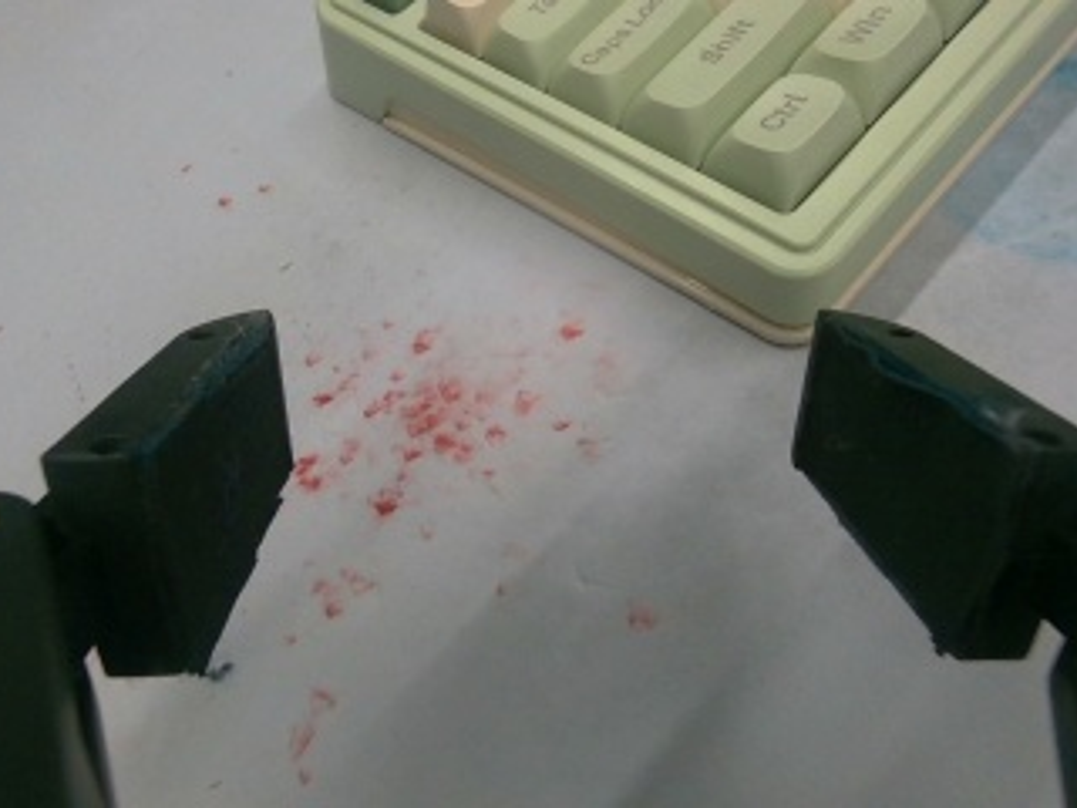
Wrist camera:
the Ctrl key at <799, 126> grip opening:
2.3 cm
